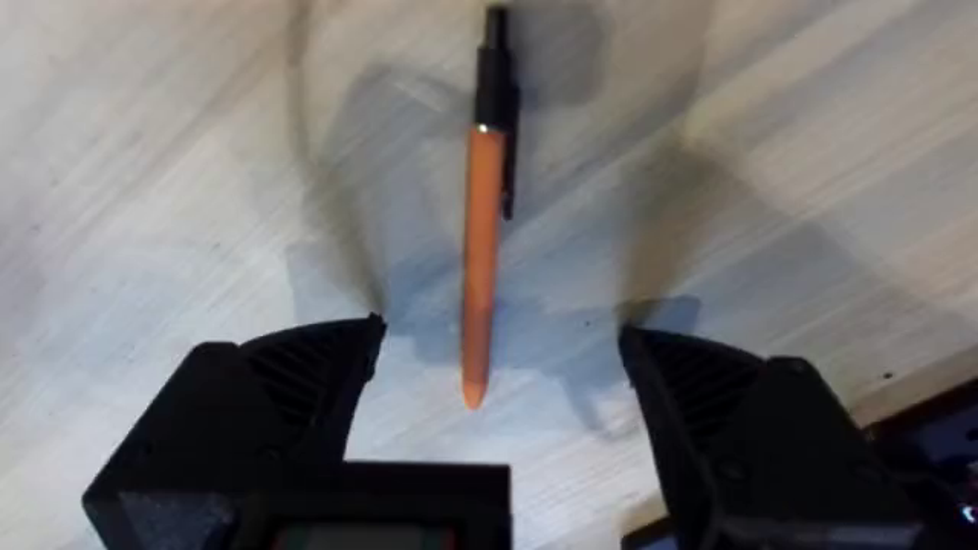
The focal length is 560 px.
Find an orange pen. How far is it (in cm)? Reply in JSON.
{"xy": [482, 243], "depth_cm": 18.7}
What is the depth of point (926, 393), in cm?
22.5
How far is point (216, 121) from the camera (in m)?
0.181
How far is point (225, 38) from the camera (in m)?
0.167
